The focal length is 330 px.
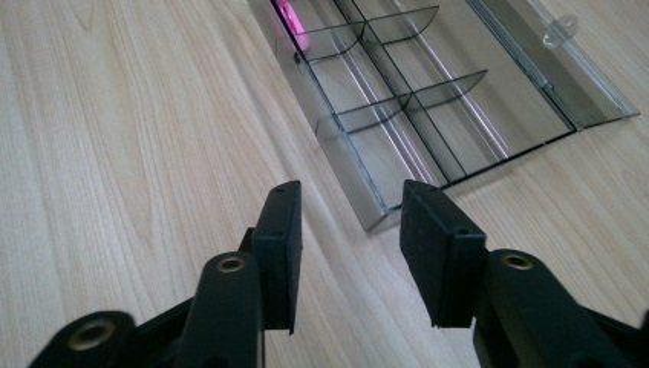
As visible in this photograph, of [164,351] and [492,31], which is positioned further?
[492,31]

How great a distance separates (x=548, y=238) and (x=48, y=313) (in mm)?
264

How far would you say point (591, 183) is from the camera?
224 mm

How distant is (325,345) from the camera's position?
156 millimetres

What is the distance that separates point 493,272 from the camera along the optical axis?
6.7 cm

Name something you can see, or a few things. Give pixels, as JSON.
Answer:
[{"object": "box", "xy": [368, 164]}]

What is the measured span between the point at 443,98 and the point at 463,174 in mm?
51

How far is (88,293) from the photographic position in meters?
0.148

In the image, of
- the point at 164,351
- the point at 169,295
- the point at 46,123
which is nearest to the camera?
the point at 164,351

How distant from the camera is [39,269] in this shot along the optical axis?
14.8 cm

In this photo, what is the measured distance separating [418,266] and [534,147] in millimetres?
128

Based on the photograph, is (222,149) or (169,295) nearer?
(169,295)

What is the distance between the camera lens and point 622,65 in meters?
0.282

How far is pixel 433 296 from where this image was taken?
8.0 centimetres

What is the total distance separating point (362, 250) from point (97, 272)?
12.7 cm

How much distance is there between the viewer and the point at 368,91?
0.713 feet

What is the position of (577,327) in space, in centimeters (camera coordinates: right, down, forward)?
(4.1, 2.3, 5.2)

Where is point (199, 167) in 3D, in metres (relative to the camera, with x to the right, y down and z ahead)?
(-0.067, -0.009, 0.180)
